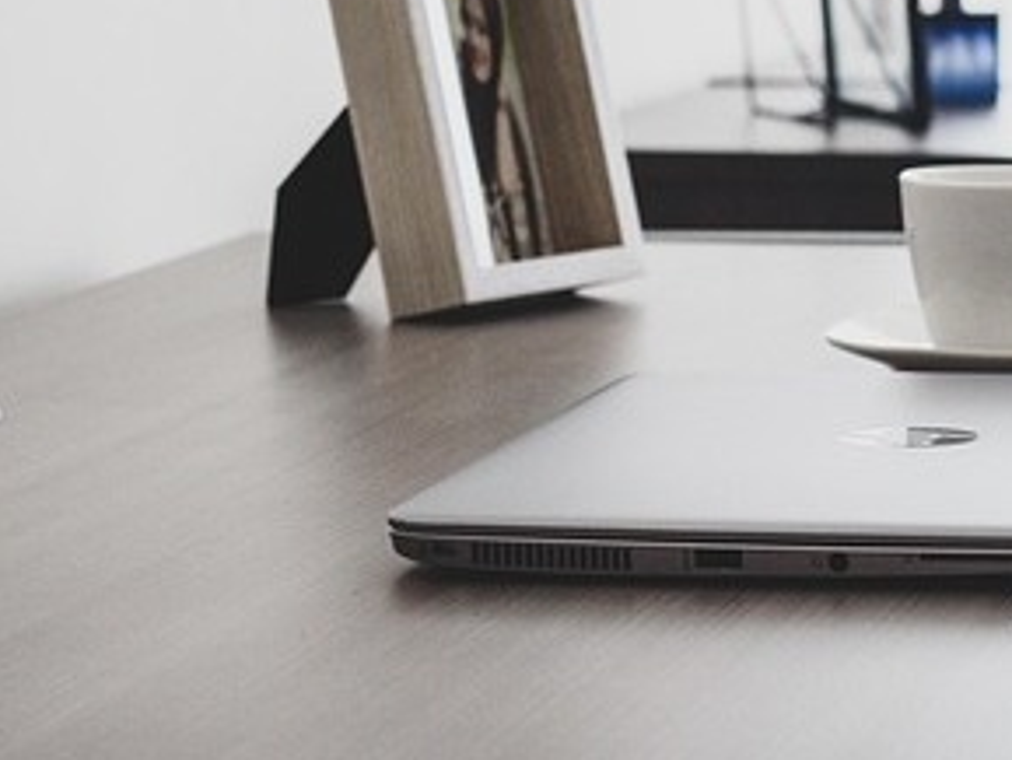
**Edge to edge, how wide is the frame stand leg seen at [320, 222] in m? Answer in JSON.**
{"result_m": 0.04}

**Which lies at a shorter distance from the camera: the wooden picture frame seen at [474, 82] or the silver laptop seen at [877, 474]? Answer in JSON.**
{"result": "silver laptop"}

